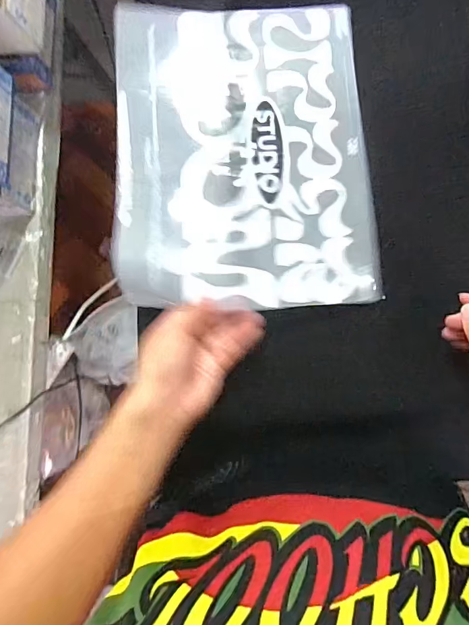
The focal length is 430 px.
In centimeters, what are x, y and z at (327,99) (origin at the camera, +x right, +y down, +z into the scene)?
(10.6, -24.6, 45.5)

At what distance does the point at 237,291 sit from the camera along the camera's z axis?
0.45 metres

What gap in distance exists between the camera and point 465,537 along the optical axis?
28.0 cm

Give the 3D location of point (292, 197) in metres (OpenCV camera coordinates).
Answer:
(0.064, -0.128, 0.453)

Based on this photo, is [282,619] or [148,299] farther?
[148,299]

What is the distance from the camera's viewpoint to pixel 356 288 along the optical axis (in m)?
0.44

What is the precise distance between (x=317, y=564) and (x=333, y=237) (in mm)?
296

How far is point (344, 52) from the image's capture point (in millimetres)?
455

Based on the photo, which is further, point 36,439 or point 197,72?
point 36,439

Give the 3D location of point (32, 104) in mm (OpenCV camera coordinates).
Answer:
(-300, -314, 630)

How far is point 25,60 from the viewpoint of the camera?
23.69 inches

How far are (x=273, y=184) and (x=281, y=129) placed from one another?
0.07 metres

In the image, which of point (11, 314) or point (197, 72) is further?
point (11, 314)

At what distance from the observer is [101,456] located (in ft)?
1.20

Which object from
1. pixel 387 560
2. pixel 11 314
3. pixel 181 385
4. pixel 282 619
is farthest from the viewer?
pixel 11 314

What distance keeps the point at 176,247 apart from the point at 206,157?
112 millimetres

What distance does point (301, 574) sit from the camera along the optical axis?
25.0 cm

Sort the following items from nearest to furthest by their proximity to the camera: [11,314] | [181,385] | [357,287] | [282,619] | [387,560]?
[282,619] < [387,560] < [181,385] < [357,287] < [11,314]

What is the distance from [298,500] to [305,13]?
0.51 metres

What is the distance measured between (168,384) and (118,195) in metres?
0.22

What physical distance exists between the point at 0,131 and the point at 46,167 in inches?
4.68

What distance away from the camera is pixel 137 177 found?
0.47m

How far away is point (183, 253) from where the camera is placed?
45.0 centimetres
